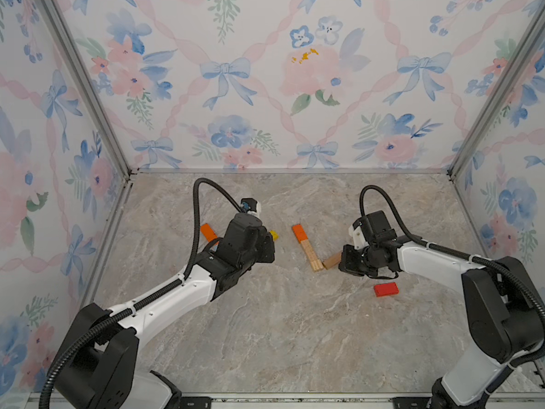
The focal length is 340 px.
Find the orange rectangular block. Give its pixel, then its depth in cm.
(301, 234), 105.9 cm
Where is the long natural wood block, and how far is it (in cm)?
(313, 257), 100.3 cm
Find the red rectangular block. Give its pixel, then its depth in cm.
(387, 289), 94.9 cm
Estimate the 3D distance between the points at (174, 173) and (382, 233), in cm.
76.9
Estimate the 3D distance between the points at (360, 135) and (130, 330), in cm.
95.3
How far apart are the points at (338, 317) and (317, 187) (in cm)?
46.3
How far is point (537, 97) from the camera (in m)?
0.90
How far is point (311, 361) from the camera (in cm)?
83.4
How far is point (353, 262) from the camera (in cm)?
86.4
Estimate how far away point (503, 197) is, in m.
1.02
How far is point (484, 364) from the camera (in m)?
0.54
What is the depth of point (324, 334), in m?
0.87
